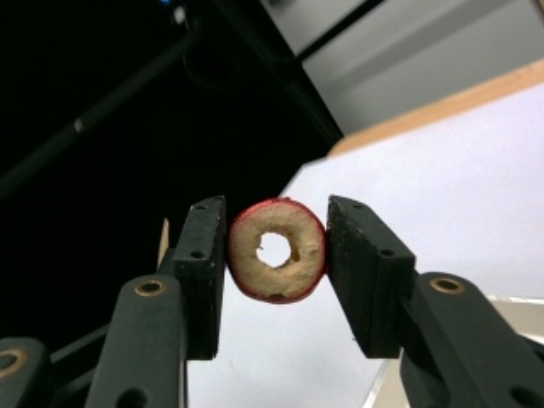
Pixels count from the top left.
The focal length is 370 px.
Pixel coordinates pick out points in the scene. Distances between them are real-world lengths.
Straight-line distance, the spot at (x=325, y=113) to the spot at (x=148, y=286): one hundred fifty-eight centimetres.
Comparing how far the spot at (x=446, y=21) and the spot at (x=524, y=109) are from the camera, the farther is the spot at (x=446, y=21).
Depth comparison of the spot at (x=325, y=113) and the spot at (x=94, y=354): the farther is the spot at (x=325, y=113).
